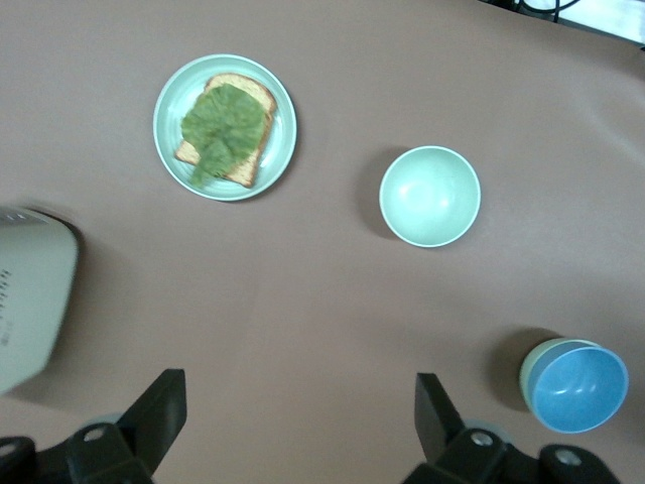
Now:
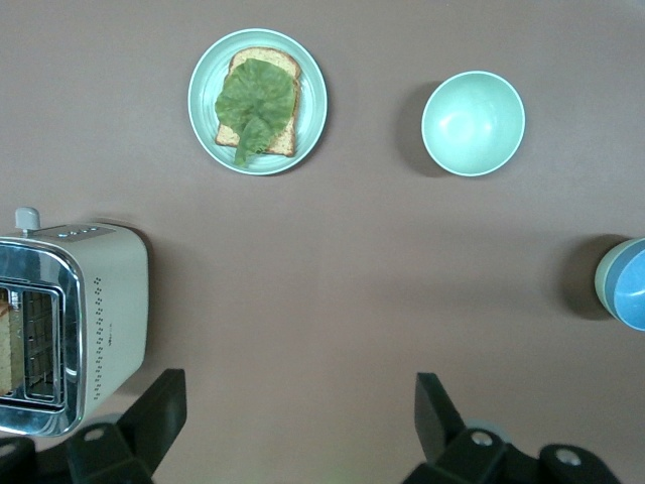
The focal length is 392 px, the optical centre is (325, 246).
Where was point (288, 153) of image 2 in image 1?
[246, 184]
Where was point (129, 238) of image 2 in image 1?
[60, 233]
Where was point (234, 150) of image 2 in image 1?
[192, 168]
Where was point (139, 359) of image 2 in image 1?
[40, 364]
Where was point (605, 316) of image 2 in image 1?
[525, 407]
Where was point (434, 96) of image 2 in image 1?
[399, 160]
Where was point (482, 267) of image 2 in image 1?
[416, 336]
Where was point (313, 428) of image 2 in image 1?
[214, 470]
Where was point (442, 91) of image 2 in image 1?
[408, 158]
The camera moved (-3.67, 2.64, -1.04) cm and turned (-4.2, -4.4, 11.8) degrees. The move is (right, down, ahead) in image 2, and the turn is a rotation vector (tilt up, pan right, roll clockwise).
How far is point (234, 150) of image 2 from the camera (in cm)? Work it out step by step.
Same point in image 1: (192, 168)
Lens distortion: small
Without the rotation = (192, 168) rotated by (4.2, 4.4, -11.8) degrees = (207, 166)
Disparity in x = 207 - 234 = -27 px
Pixels from centre = 207 - 325 = -118 px
Depth = (focal length * move right - pixels from centre * move ahead) / disparity = (392 * (-3.67) - (-118) * (-1.04)) / (-27) = (-1438.64 - 122.72) / (-27) = -1561.36 / (-27) = 57.8 cm
